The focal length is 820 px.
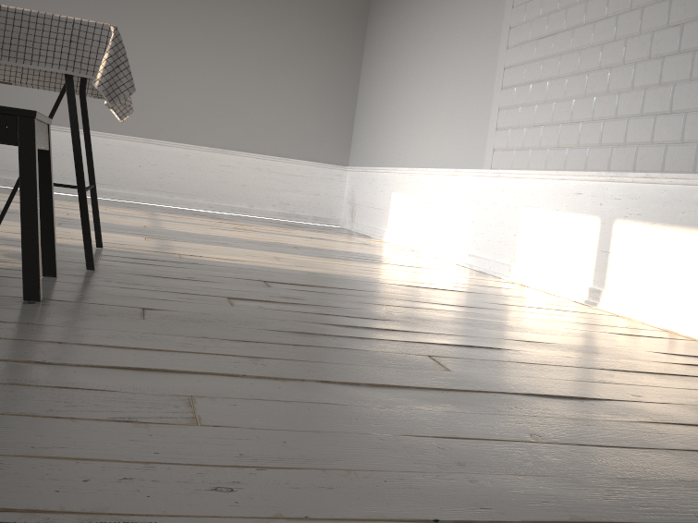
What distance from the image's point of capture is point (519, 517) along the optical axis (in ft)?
3.30

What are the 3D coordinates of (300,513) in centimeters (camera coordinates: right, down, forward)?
(-5, 28, 94)

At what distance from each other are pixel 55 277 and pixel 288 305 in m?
0.69

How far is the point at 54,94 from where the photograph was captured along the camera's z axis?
728cm

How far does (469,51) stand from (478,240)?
4.39 feet

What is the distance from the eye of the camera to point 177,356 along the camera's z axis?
1.62 metres

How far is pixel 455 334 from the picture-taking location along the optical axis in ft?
7.64

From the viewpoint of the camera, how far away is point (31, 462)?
98 centimetres

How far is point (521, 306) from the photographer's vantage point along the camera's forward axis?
3.24 meters

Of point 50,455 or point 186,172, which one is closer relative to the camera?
point 50,455

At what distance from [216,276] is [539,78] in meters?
2.26

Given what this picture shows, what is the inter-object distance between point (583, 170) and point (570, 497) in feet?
9.51

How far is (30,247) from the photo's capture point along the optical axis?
1.97 metres

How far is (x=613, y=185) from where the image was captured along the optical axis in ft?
11.7

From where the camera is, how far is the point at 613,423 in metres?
1.54

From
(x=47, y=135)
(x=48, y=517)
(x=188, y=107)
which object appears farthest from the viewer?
(x=188, y=107)

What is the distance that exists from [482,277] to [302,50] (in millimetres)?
4215

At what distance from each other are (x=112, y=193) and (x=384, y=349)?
6.02 meters

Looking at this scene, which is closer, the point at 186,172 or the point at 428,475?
the point at 428,475

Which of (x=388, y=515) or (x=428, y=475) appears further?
(x=428, y=475)

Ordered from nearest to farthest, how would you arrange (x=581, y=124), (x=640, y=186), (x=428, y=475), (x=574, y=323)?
1. (x=428, y=475)
2. (x=574, y=323)
3. (x=640, y=186)
4. (x=581, y=124)

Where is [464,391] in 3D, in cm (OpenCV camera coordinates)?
(23, 26, 165)

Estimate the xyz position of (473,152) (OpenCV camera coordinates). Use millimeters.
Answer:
(784, -688, 5097)
